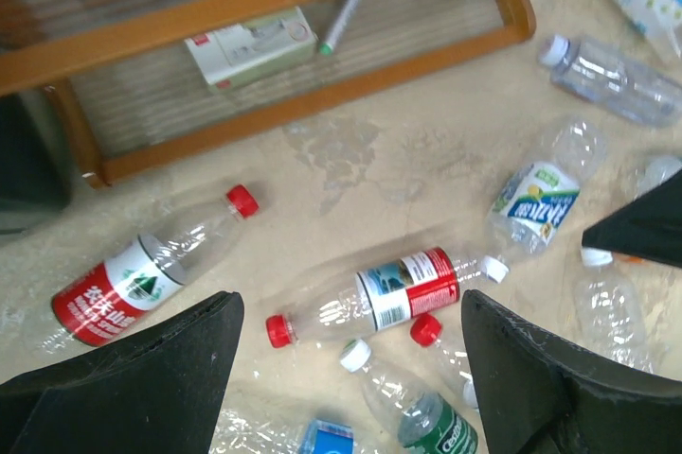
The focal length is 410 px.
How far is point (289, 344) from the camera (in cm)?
43.7
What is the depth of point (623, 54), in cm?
51.4
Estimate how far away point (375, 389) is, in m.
0.41
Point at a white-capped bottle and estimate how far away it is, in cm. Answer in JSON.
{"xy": [411, 410], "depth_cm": 40.4}
